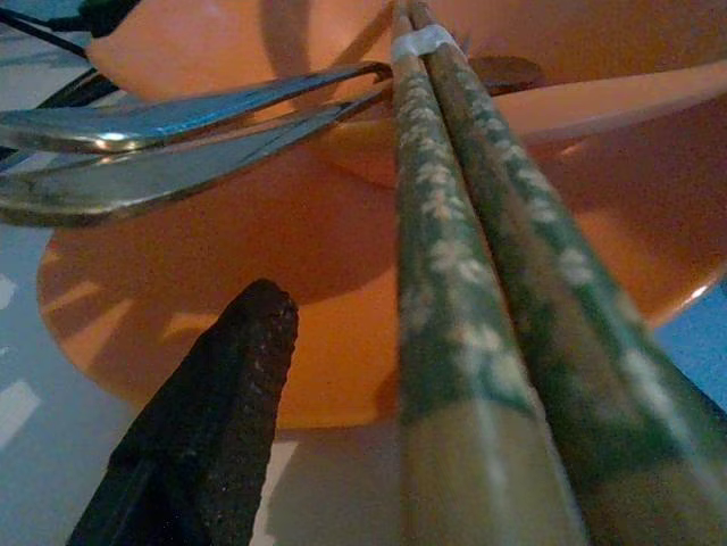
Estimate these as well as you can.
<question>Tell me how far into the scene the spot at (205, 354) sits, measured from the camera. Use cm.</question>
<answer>I'd estimate 7.1 cm.</answer>
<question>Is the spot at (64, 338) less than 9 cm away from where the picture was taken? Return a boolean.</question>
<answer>false</answer>
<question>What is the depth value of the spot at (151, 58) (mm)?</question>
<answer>Its depth is about 137 mm.</answer>
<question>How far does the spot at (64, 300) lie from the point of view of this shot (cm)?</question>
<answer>The depth is 12.6 cm.</answer>
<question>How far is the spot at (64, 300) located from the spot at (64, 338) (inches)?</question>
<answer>Roughly 0.5 in in a straight line.</answer>
